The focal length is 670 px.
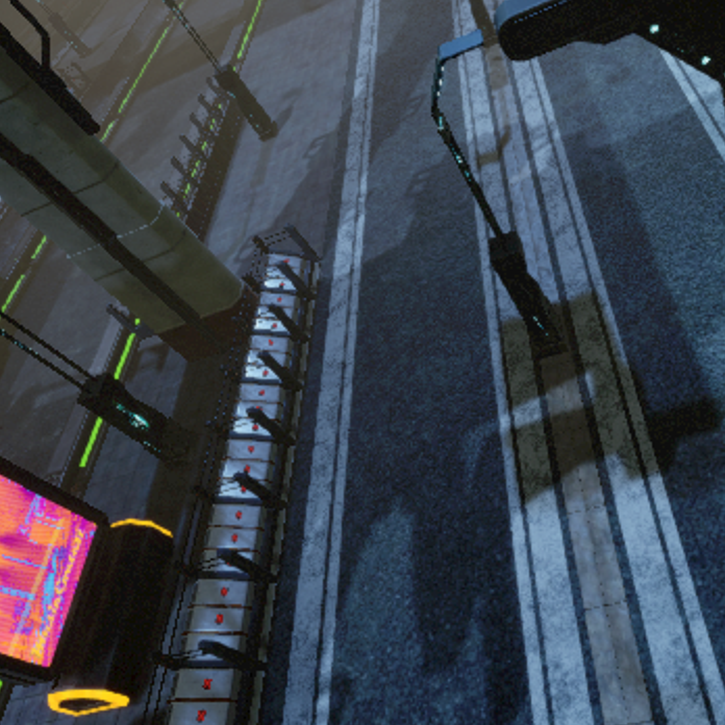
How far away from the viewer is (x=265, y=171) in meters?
19.7

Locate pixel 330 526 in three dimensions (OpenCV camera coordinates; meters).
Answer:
(-0.43, 2.54, 11.51)

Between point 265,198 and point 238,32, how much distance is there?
15.6 m

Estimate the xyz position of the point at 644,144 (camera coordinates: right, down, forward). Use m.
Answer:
(5.82, -4.48, 12.59)

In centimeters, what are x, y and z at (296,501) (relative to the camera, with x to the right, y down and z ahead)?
(-102, 225, 1216)

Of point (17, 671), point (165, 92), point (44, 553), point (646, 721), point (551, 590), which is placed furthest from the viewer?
point (165, 92)

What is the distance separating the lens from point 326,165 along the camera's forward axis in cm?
1828

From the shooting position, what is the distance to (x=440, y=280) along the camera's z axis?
13408 mm

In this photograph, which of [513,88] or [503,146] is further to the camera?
[513,88]

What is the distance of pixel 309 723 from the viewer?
9.94 metres

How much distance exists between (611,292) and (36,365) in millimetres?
17350

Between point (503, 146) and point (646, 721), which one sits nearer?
point (646, 721)

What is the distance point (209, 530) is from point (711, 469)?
778cm

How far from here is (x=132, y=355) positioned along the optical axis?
1910 centimetres

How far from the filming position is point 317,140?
19.4 m

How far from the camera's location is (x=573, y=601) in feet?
29.1

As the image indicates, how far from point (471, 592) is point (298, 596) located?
2850 mm

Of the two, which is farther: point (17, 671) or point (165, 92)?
point (165, 92)

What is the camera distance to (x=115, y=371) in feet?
61.9

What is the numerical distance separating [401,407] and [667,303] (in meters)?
4.93

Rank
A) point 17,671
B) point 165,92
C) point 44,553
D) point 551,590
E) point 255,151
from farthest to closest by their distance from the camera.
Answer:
point 165,92 > point 255,151 > point 44,553 > point 17,671 > point 551,590

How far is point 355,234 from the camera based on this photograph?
51.7ft

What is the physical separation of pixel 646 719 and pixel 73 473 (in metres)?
13.5
